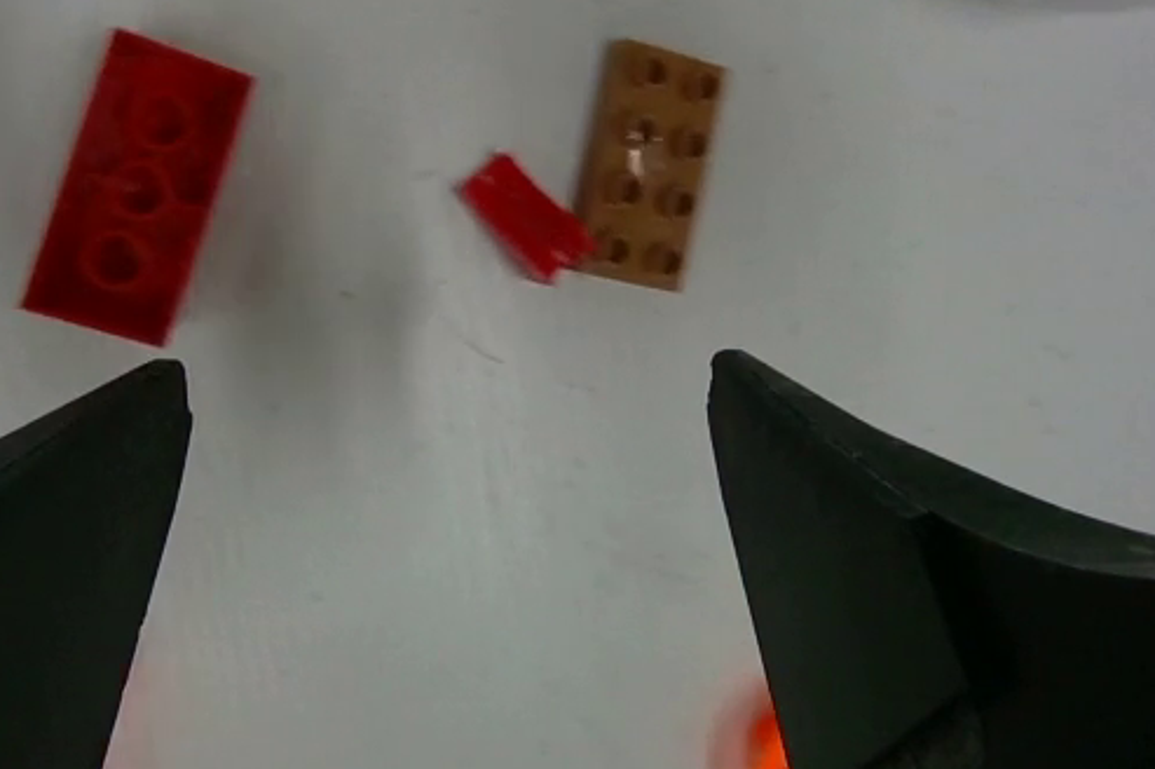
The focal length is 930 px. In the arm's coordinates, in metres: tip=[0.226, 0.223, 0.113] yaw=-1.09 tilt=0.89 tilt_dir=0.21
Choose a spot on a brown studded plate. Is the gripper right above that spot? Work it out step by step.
Brown studded plate: at (659, 99)
Going straight down, the gripper lands at: (350, 323)
Error right in the picture ~ 0.082 m
Error up in the picture ~ 0.058 m
Picture right, in the arm's axes = (cos(yaw), sin(yaw)) = (cos(-1.09), sin(-1.09)) = (0.462, -0.887)
Picture up, in the arm's axes = (-sin(yaw), cos(yaw)) = (0.887, 0.462)
Move = error right * picture right + error up * picture up = 0.082 * (0.462, -0.887) + 0.058 * (0.887, 0.462) = (0.089, -0.046) m
Target = tip + move = (0.226, 0.223) + (0.089, -0.046) = (0.315, 0.177) m
Distance to move = sqrt(0.089**2 + (-0.046)**2) = 0.100 m
Lined up (within 0.02 m)? 0.100 >= 0.02, so no
